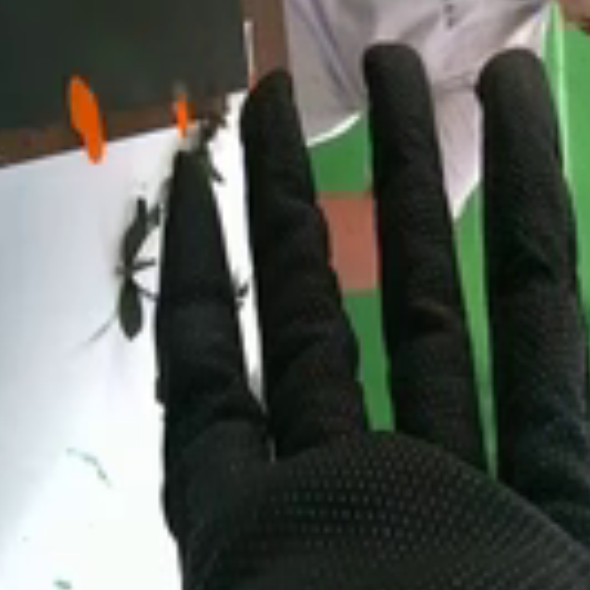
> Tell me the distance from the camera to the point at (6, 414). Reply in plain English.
Depth: 7 inches.
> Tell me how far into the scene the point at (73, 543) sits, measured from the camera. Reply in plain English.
Close to 8 inches.
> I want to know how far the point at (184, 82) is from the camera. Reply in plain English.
About 12 inches from the camera.
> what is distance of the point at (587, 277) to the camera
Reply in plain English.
51 inches from the camera.
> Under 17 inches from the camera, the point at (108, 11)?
Yes.
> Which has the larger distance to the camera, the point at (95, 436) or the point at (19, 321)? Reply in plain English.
The point at (95, 436) is more distant.
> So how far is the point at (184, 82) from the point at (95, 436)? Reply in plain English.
It's about 5 inches.
